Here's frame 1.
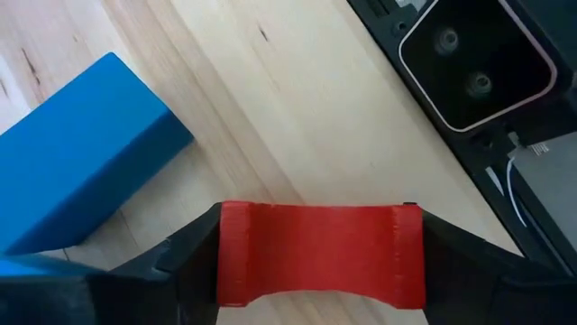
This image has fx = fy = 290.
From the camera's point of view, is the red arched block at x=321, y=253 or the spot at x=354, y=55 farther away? The spot at x=354, y=55.
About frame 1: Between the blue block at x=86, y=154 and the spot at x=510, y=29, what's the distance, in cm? Somewhere around 12.6 centimeters.
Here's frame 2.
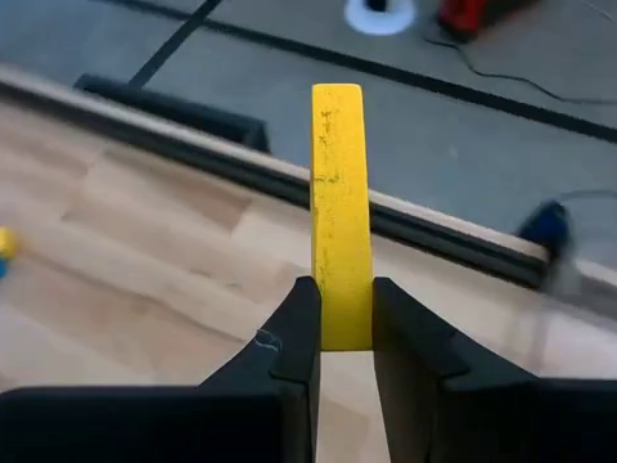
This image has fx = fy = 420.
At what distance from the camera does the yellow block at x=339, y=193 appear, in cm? Looks like 11.3 centimeters.
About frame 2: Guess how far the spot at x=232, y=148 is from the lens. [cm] 40.9 centimeters or so.
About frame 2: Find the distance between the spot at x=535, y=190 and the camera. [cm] Estimated at 135.6 centimeters.
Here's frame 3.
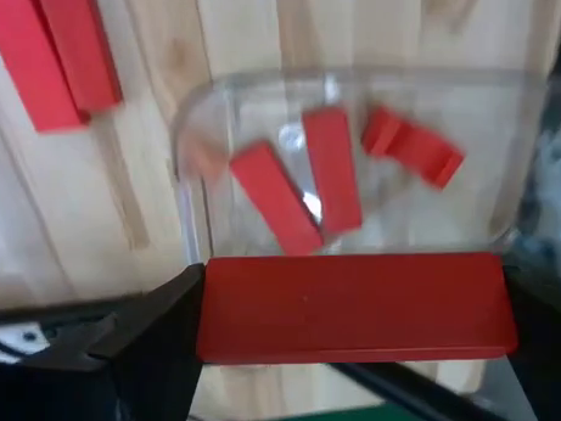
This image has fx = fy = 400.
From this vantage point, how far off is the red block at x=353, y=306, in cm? It's 9.3 centimeters away.
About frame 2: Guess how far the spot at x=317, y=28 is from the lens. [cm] That's 179.9 centimeters.
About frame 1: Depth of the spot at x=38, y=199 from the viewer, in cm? The camera is 8.3 centimeters from the spot at x=38, y=199.
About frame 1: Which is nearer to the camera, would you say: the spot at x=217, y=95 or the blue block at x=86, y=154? The blue block at x=86, y=154, by the look of it.
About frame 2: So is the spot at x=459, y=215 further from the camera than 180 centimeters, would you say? No.
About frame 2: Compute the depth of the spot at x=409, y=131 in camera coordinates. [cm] The depth is 150.4 centimeters.
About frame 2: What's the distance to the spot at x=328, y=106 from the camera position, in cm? 12.1 centimeters.
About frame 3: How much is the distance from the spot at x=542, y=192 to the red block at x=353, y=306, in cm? Just about 27.1 centimeters.
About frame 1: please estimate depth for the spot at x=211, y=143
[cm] Approximately 11.8 centimeters.
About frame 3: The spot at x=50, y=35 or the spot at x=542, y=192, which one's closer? The nearer one is the spot at x=50, y=35.
